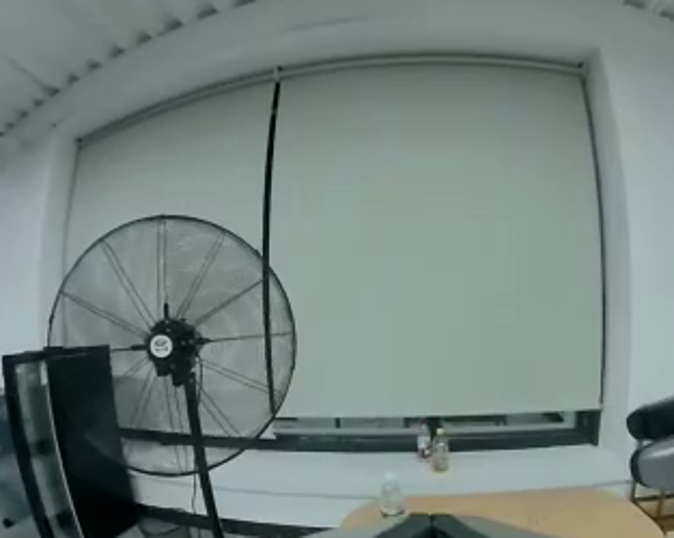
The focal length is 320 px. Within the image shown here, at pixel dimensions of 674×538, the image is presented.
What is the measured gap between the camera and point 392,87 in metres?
1.80

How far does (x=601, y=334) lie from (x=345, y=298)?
1339 millimetres

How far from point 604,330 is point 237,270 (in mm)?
1668

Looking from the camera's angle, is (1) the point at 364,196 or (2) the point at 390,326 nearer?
(2) the point at 390,326

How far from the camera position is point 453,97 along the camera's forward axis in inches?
66.95

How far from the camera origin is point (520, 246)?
146.4 cm

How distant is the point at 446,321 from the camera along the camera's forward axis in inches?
58.77

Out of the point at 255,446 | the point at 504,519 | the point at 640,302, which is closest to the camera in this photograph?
the point at 504,519

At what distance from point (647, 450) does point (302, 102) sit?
2.14m

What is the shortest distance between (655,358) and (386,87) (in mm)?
1990

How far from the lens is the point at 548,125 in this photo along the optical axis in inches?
60.61

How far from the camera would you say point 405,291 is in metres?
1.57

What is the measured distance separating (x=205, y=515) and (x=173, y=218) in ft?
5.07

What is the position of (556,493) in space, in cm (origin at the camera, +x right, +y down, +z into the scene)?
(74.9, 77.5, 77.8)

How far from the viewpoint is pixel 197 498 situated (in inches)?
59.46

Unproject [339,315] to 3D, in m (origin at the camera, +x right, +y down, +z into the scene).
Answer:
(0.007, 0.227, 1.639)

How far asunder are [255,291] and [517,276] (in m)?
1.19

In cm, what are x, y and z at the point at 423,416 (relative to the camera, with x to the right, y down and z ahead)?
(40.2, 71.7, 143.8)

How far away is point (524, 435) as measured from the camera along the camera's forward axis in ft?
4.60

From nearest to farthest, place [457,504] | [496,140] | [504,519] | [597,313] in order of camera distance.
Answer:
[504,519] < [457,504] < [597,313] < [496,140]

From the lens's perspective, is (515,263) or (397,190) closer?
(515,263)

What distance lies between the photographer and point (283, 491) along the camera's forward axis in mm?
1376

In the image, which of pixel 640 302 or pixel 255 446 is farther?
pixel 255 446
